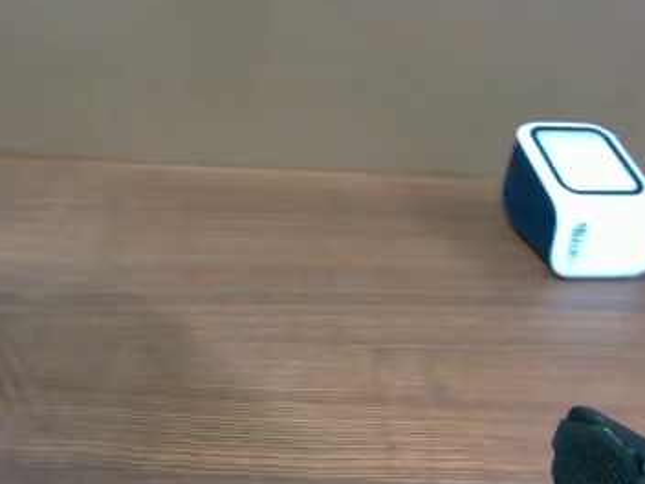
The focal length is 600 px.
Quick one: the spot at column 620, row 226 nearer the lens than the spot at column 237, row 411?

No.

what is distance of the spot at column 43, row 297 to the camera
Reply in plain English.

Its depth is about 40 centimeters.

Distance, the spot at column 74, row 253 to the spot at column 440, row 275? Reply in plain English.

It's about 29 centimeters.

